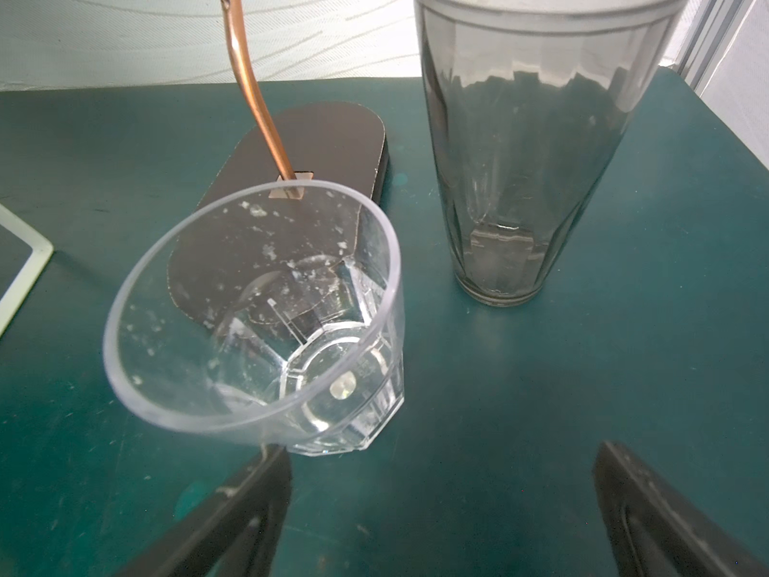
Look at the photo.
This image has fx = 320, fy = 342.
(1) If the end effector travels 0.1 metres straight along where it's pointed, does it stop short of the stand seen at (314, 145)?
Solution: Yes.
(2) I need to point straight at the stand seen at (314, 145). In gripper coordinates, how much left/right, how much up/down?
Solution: 101 millimetres left and 65 millimetres up.
